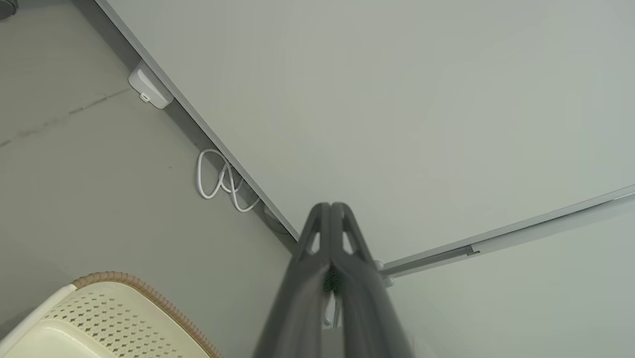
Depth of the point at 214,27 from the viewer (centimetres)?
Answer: 63cm
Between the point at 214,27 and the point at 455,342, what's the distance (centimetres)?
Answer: 117cm
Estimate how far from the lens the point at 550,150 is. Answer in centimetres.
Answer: 65cm
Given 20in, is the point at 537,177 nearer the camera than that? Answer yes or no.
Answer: no
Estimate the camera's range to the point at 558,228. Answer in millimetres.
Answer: 739mm
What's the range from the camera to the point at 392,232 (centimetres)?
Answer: 84cm
